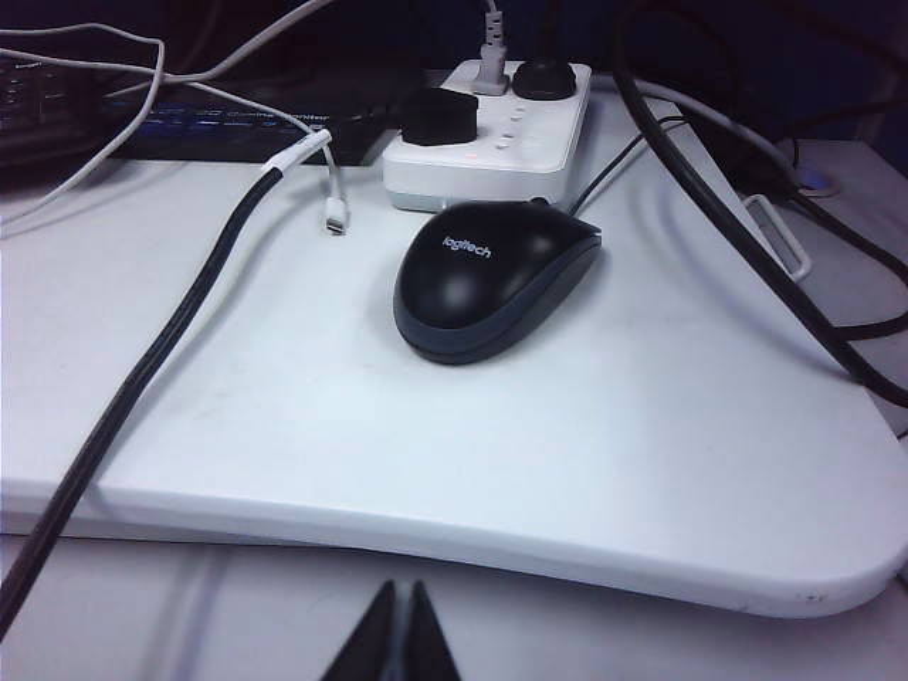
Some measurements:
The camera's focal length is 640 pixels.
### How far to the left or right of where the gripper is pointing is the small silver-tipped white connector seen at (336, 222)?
left 5.6 cm

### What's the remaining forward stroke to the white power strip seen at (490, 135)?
~27.3 cm

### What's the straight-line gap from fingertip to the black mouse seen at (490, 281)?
~14.2 cm

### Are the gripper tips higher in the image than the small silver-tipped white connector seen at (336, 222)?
no

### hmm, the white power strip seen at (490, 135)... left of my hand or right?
right

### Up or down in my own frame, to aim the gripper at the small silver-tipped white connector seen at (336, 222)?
down

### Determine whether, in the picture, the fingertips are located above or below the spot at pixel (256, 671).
above

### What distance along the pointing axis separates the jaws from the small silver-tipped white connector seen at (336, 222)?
~22.9 cm

